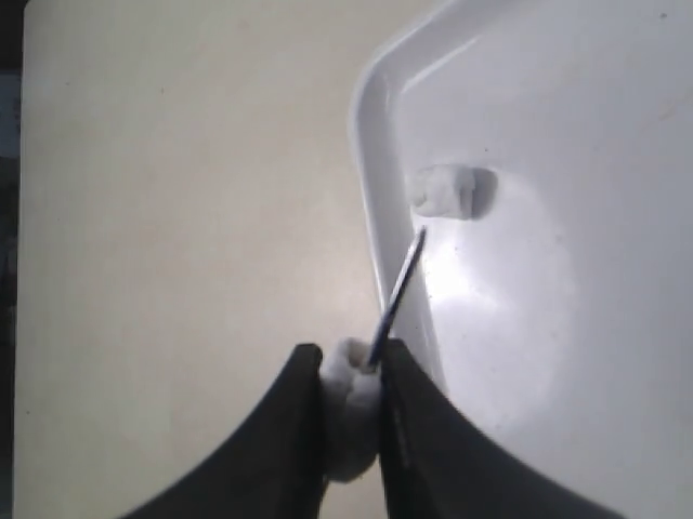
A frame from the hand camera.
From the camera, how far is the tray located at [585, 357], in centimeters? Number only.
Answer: 16.8
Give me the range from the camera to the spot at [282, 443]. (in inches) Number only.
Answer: 3.0
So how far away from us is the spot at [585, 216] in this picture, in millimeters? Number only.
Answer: 169
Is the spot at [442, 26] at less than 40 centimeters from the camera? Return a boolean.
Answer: true
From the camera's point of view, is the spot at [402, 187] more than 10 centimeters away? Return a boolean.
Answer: true
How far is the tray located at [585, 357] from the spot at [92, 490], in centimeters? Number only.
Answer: 46.7
